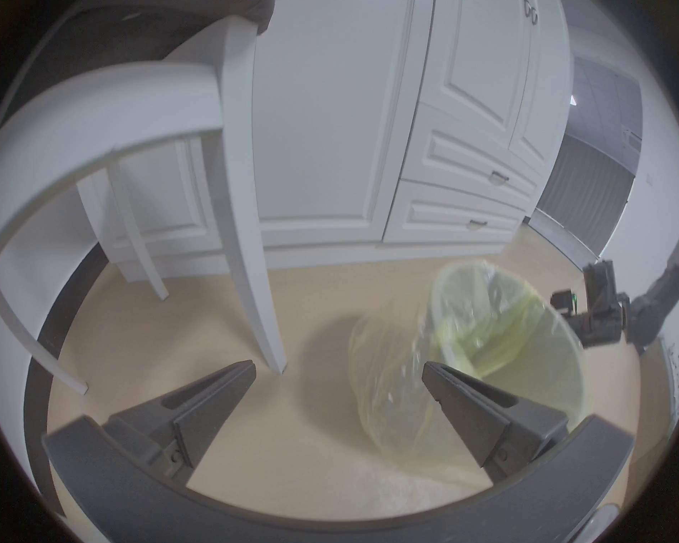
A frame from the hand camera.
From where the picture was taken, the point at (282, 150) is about 30.9 cm away.
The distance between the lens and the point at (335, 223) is 45.6 cm.
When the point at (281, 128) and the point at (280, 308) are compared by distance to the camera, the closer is the point at (281, 128).
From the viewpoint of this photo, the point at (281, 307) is 41.8 cm away.
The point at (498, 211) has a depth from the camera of 57.7 cm.
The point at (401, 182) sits 41.9 cm from the camera.
